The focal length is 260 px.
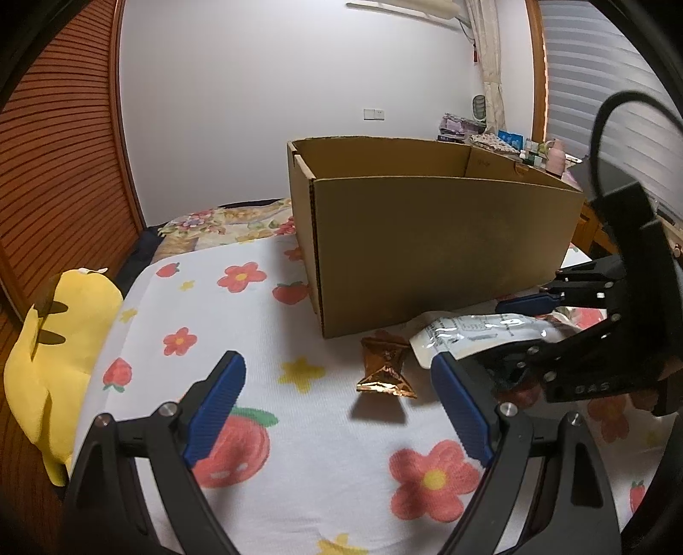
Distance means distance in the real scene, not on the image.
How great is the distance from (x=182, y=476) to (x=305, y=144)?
1.171 feet

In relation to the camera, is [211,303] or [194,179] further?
[194,179]

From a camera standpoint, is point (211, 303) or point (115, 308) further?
point (115, 308)

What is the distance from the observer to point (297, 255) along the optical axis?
0.304 meters

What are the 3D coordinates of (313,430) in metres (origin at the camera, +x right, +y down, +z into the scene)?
(-0.015, 0.089, 0.140)

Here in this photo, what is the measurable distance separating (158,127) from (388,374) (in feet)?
6.840

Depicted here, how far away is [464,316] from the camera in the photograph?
18.2cm

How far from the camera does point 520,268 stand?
0.213 meters

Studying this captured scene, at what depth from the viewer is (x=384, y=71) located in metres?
1.480

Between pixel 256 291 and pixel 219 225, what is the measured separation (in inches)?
35.14

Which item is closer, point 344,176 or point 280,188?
point 344,176

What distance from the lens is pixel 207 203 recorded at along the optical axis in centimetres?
176.6

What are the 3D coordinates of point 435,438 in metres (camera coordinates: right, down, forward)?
(0.059, 0.094, 0.131)

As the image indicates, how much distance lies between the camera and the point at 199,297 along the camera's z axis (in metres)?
0.245

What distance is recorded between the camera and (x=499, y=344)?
0.154 m

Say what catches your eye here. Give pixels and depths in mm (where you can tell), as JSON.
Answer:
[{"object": "open cardboard box", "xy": [427, 239], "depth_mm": 163}, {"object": "yellow plush toy", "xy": [56, 354]}, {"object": "flower-print cloth", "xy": [278, 427], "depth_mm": 141}, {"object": "packet", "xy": [478, 333], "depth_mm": 167}, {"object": "small copper foil snack", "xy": [384, 367], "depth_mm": 155}, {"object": "slatted wooden door", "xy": [56, 150]}]

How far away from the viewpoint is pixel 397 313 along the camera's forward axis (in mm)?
202

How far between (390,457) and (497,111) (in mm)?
2267
